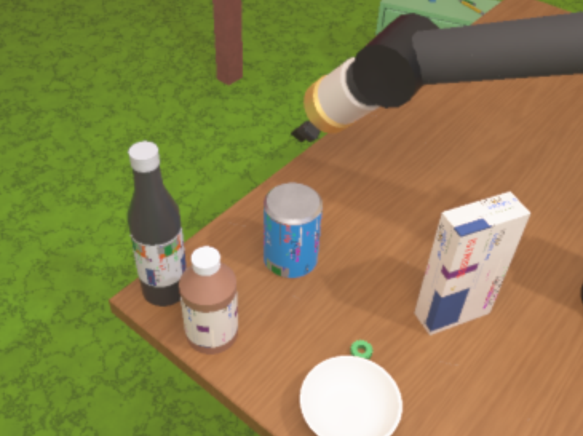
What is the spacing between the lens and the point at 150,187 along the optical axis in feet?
2.33

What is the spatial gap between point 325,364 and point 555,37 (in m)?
0.42

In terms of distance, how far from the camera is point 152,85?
2.54 metres

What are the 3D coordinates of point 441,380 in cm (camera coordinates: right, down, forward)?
(17.5, 19.0, 77.6)

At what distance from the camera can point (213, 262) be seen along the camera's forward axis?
27.83 inches

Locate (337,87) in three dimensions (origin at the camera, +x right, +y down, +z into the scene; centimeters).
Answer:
(5.8, -16.7, 83.3)

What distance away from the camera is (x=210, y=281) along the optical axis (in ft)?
2.35

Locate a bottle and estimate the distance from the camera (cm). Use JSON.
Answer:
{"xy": [210, 302], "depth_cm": 72.0}

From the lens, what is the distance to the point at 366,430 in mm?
725

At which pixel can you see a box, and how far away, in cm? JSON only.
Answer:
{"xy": [470, 261], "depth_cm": 73.3}

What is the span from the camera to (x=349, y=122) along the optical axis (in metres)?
0.88

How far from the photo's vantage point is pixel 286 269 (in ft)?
2.81

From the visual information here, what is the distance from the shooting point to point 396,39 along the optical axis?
739 mm

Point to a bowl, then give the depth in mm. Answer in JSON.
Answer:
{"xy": [350, 403], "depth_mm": 747}
